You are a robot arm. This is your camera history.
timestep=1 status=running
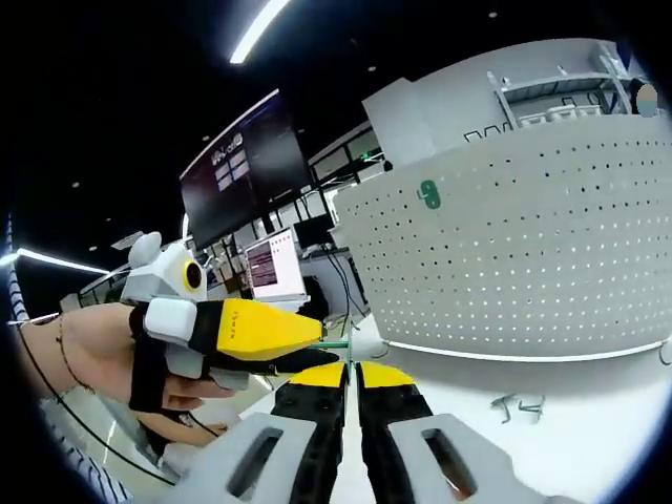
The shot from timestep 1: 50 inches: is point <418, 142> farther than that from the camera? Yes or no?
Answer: yes
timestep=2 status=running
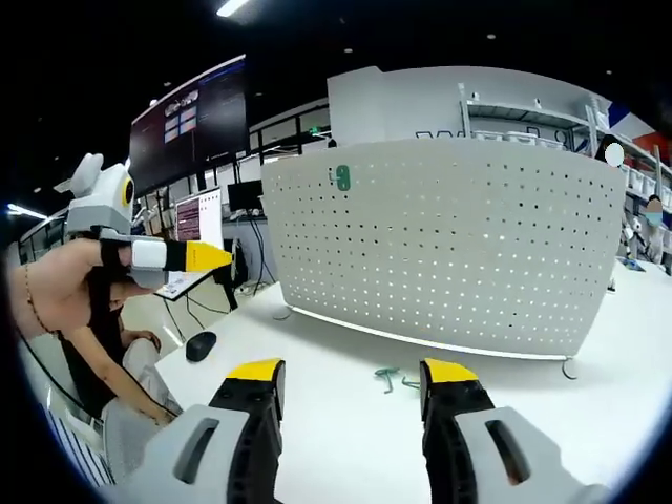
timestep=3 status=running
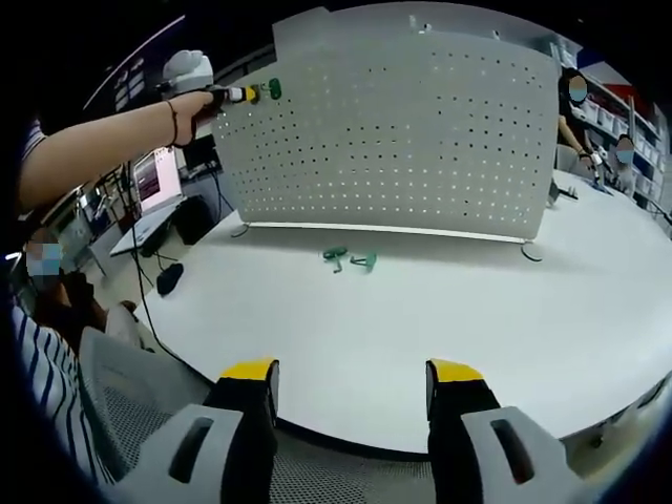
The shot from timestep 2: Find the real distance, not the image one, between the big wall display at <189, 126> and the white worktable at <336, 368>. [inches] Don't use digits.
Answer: thirty-one inches
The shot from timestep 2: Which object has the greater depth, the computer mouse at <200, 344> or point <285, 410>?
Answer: the computer mouse at <200, 344>
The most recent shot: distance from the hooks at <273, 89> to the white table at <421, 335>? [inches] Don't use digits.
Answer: nineteen inches
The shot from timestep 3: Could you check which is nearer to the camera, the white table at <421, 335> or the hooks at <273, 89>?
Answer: the white table
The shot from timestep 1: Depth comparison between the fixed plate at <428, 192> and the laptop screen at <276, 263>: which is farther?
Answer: the laptop screen
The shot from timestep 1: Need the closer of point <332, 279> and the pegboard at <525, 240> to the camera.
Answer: the pegboard at <525, 240>
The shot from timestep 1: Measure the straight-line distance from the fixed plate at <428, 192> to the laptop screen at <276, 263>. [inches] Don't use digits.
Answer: twenty-four inches
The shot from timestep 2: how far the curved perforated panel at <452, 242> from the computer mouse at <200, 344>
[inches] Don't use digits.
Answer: twenty-two inches
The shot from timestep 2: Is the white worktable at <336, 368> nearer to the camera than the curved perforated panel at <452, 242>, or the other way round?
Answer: the curved perforated panel
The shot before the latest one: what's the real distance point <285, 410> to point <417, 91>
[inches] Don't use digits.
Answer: one hundred twenty-four inches
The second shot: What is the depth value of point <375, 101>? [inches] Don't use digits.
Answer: ninety-four inches
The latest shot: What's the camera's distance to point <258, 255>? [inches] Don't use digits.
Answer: eighteen inches
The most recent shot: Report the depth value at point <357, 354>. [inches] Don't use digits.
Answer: ten inches
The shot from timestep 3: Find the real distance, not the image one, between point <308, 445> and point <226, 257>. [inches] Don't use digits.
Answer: seventeen inches
